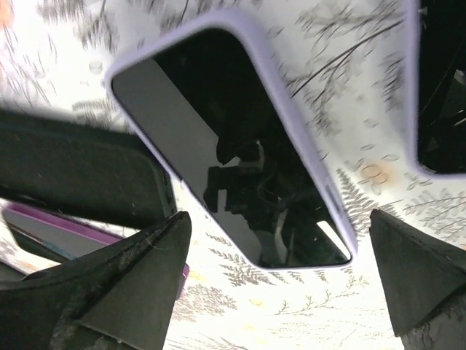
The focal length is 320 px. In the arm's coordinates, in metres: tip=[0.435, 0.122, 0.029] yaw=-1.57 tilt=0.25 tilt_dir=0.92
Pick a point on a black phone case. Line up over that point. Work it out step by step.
Black phone case: at (73, 169)
Where the gripper would land: (285, 196)
Error right in the picture ≈ -0.133 m
Error up in the picture ≈ -0.008 m (measured in the arm's xy plane; from this camera angle, the point appears above the landing spot)
Picture right, in the arm's axes = (cos(yaw), sin(yaw)) = (cos(-1.57), sin(-1.57)) = (0.001, -1.000)
Picture up, in the arm's axes = (-sin(yaw), cos(yaw)) = (1.000, 0.001)
Move = error right × picture right + error up × picture up = -0.133 × (0.001, -1.000) + (-0.008) × (1.000, 0.001) = (-0.008, 0.133) m
New position = tip + move = (0.435, 0.122) + (-0.008, 0.133) = (0.427, 0.255) m
Length of the move = √((-0.008)² + 0.133²) = 0.133 m
Lined up already (within 0.02 m)? 0.133 ≥ 0.02, so no
